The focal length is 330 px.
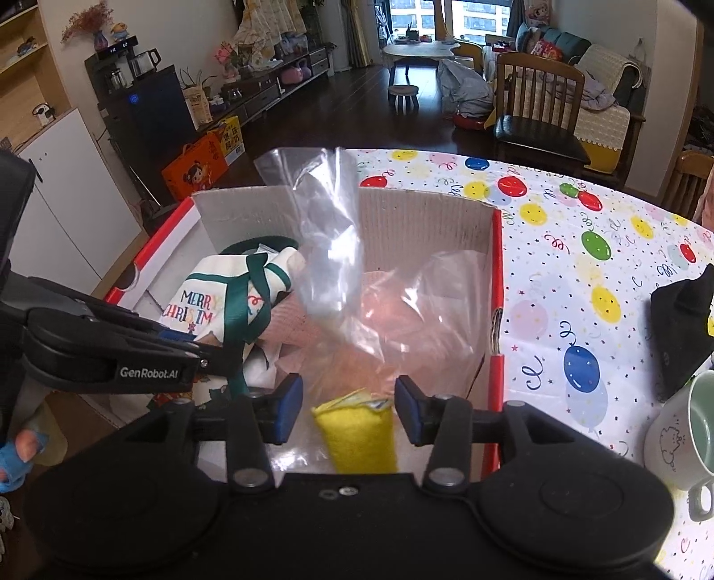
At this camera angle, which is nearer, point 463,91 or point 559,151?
point 559,151

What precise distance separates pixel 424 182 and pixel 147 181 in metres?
1.985

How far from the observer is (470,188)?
0.413 meters

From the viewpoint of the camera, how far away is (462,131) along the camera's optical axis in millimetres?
2074

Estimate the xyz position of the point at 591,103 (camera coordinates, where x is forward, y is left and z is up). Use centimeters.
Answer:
(108.8, -121.2, 101.0)

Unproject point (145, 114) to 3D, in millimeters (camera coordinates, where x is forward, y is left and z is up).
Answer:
(1429, 1174, 1111)

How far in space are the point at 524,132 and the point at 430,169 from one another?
1.137m

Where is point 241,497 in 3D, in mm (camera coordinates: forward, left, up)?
(51, 19, -34)

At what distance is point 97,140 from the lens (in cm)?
147.2

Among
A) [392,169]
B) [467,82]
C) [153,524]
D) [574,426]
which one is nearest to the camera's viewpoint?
[153,524]

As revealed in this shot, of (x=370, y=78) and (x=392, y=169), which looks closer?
(x=392, y=169)

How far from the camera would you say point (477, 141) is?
6.399 ft

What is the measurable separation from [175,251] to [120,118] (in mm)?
1941

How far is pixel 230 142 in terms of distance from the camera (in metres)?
2.079

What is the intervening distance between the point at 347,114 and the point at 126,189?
1851 mm

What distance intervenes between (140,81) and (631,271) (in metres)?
2.215

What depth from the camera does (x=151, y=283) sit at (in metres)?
0.254

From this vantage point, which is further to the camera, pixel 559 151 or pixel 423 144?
pixel 423 144

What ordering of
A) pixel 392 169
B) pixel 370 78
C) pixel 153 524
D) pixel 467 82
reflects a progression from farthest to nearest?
pixel 370 78 > pixel 467 82 > pixel 392 169 > pixel 153 524

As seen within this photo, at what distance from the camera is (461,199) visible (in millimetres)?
225

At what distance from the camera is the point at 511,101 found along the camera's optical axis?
50.42 inches

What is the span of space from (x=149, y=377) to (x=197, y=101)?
2.457 meters

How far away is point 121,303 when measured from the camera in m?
0.225
